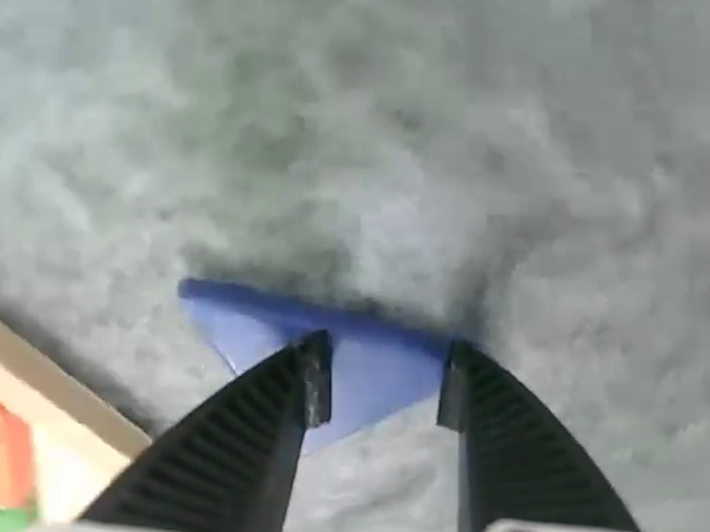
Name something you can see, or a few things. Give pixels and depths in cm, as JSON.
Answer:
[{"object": "blue triangle", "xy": [357, 394], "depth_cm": 12.9}]

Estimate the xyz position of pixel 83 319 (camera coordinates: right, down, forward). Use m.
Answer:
(-0.057, 0.011, 0.126)

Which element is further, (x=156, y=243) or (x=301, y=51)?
(x=156, y=243)

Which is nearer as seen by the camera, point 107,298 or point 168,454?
point 168,454

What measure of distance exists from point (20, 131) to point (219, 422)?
60 mm

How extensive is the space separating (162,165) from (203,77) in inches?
0.73

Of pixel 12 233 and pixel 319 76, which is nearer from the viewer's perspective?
pixel 319 76

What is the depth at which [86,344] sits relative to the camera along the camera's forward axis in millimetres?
130

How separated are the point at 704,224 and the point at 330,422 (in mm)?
86

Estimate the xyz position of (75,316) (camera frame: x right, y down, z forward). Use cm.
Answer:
(-5.9, 1.1, 12.6)

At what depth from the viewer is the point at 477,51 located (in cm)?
9.3

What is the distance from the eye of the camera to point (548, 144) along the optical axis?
10.2cm

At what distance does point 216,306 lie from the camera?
0.393ft

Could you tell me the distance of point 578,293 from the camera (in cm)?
12.1

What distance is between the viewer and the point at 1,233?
11.4 centimetres

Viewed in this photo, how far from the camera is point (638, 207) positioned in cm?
10.9

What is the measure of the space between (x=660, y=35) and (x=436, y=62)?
3.5 centimetres

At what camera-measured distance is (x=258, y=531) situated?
87 millimetres
